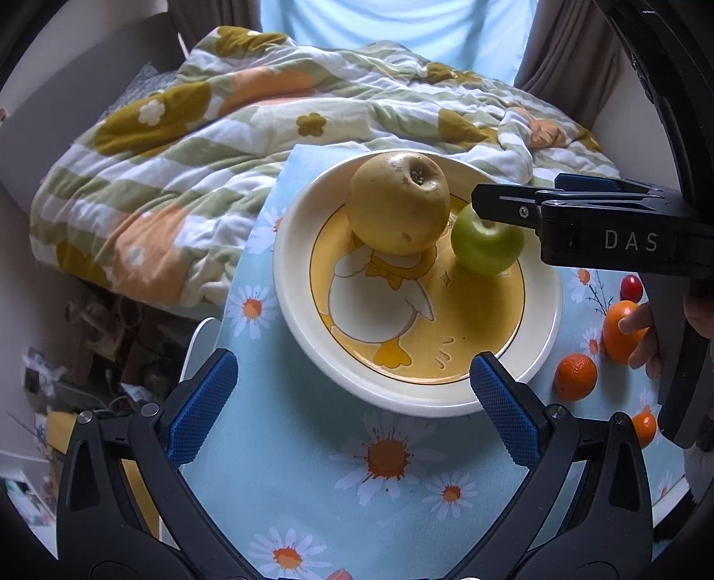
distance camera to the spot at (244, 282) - 18.7 centimeters
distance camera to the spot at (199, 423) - 7.1 centimeters
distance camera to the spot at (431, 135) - 57.3 centimeters
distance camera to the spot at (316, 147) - 27.0 centimeters
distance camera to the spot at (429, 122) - 56.1 centimeters
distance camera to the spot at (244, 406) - 14.8 centimeters
